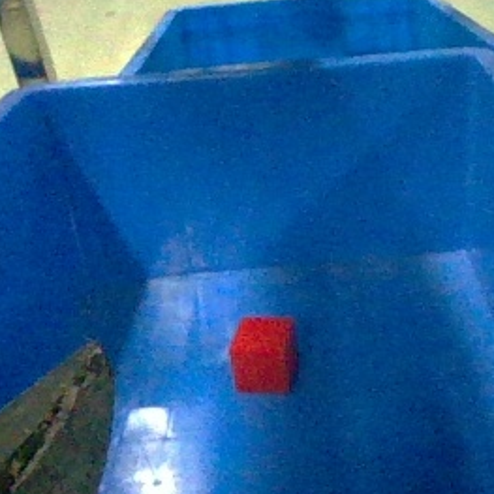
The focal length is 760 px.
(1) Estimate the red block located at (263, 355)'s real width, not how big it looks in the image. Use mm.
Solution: About 43 millimetres
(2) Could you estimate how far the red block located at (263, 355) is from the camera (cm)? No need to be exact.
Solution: About 47 centimetres
